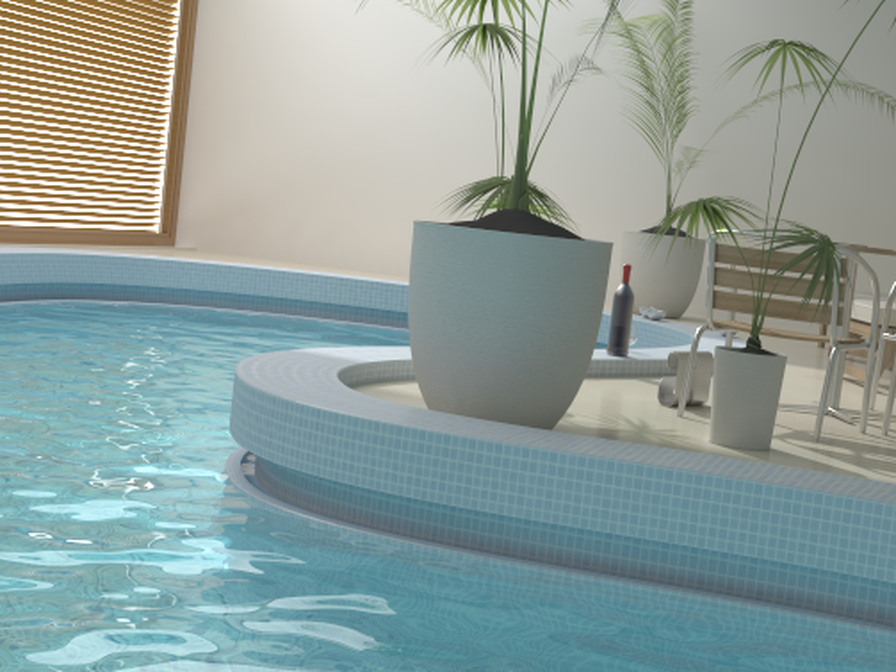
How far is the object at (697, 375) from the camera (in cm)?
646.0
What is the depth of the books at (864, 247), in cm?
657.1
